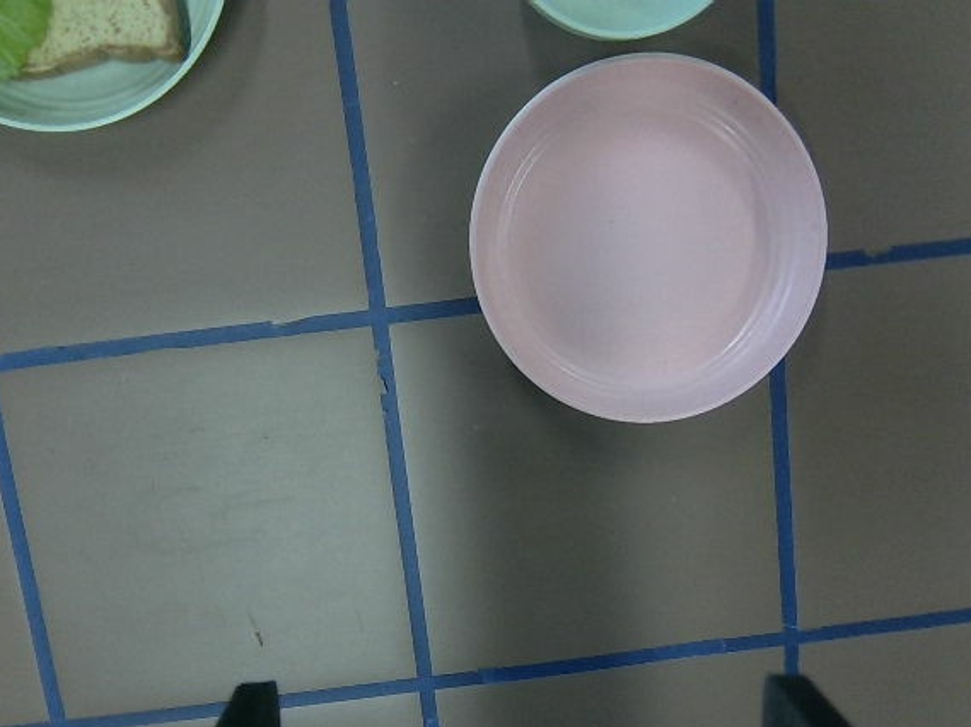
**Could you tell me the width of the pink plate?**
7.9 inches

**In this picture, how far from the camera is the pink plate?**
18.4 inches

